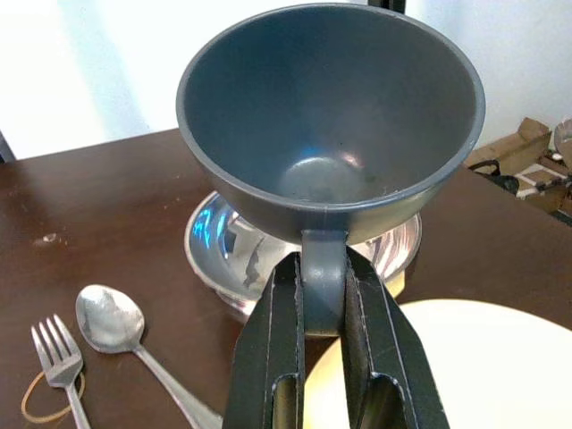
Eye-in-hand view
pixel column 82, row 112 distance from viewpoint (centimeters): 83.8
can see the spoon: yes
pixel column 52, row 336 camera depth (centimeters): 27.2
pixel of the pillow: not in this picture
